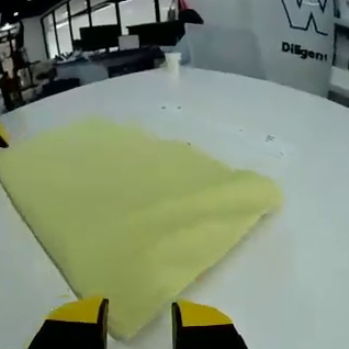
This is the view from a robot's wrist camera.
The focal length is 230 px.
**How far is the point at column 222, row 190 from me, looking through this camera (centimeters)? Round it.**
around 22 centimeters

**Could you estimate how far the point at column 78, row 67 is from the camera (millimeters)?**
around 2276 millimeters

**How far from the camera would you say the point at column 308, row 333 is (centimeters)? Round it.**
around 11 centimeters

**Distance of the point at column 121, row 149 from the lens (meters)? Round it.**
around 0.31 meters

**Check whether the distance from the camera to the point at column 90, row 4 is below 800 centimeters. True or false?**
true

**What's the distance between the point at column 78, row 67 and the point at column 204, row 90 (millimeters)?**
around 2232 millimeters

